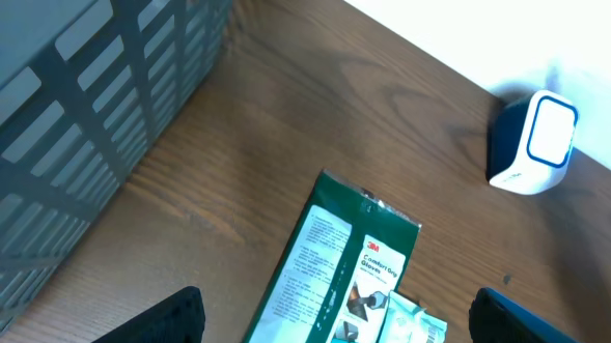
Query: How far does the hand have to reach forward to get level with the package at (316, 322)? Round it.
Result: 17 cm
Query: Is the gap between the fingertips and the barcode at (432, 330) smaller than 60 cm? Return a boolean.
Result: True
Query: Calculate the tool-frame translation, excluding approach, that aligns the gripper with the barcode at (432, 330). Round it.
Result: Right: 11 cm, down: 24 cm
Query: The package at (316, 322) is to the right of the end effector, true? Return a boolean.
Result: False
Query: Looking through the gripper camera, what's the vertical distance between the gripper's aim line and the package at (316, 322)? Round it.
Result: Down: 20 cm
